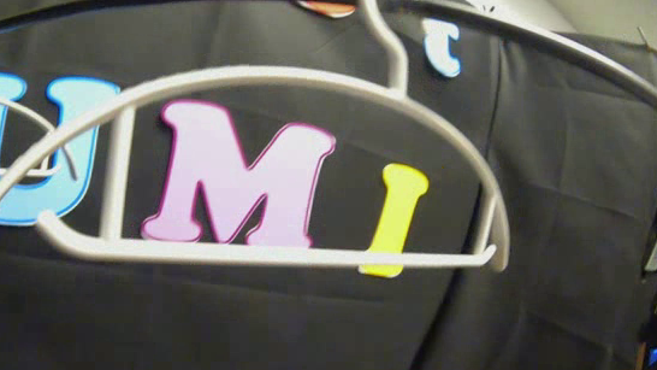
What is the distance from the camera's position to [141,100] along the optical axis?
0.127m

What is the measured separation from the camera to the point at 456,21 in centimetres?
21.7

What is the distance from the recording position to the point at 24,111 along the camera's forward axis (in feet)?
1.049

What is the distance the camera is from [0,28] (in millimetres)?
238

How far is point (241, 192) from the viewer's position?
2.260 feet

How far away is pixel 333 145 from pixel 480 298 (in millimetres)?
681

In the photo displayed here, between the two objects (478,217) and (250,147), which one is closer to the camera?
(250,147)

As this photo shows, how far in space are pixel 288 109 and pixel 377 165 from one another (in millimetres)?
259

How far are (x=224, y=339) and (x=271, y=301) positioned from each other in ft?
0.413

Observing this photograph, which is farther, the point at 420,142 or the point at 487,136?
the point at 487,136

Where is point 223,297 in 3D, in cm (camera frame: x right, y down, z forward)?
(-19.0, 23.4, 66.1)

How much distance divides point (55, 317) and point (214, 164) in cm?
42.7

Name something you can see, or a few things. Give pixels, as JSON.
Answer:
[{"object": "bare white hanger", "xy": [252, 171]}]

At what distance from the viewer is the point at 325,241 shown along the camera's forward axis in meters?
0.812

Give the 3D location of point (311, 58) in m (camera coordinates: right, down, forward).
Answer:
(-0.018, -0.314, 0.811)

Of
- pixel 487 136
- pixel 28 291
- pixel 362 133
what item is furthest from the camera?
pixel 487 136

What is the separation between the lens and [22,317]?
1.539 feet

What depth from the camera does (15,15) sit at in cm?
23.6
